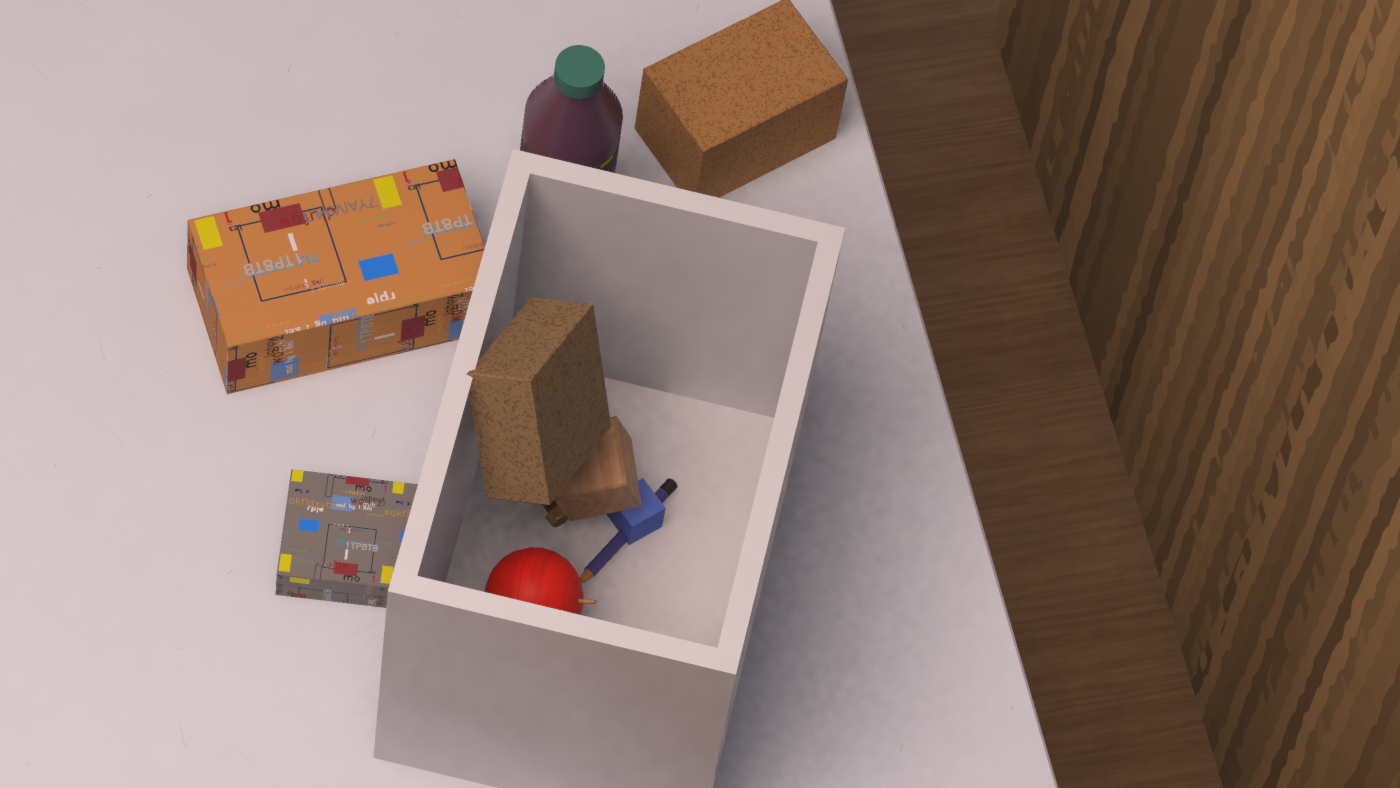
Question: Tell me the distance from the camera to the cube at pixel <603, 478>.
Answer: Approx. 10.8 ft.

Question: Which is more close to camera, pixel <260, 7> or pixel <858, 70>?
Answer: Pixel <260, 7>.

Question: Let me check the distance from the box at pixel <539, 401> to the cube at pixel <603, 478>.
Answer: Approx. 0.5 ft.

